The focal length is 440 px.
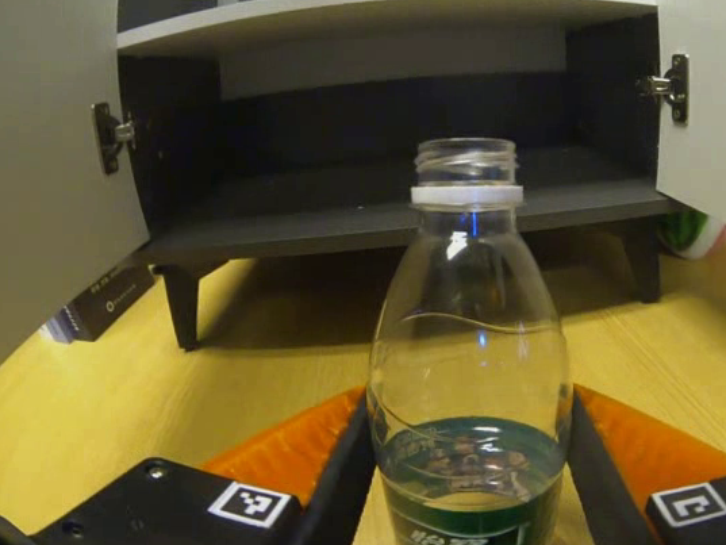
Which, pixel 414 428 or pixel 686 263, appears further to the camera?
pixel 686 263

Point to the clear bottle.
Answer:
[469,391]

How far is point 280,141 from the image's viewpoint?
0.523m

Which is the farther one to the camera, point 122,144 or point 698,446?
point 122,144

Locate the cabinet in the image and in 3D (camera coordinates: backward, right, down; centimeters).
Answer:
(392, 6), at (-26.1, 1.0, -21.9)

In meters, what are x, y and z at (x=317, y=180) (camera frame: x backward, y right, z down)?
(-0.452, -0.051, -0.109)

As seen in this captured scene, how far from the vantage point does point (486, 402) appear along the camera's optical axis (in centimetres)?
10.5

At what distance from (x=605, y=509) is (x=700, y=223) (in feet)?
1.421

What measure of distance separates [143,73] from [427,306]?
0.359 metres

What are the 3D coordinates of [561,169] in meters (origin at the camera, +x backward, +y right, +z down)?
(-0.379, 0.193, -0.113)

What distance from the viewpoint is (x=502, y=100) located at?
1.561 ft

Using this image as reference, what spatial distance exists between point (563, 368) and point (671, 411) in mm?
212

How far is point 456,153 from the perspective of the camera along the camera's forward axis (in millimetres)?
109

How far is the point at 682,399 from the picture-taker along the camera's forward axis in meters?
0.238

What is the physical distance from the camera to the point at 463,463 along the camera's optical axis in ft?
0.346

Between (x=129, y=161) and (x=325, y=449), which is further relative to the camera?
(x=129, y=161)

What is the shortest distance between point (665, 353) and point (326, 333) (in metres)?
0.303

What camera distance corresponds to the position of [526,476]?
10.4 cm

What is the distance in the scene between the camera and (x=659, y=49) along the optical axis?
9.47 inches
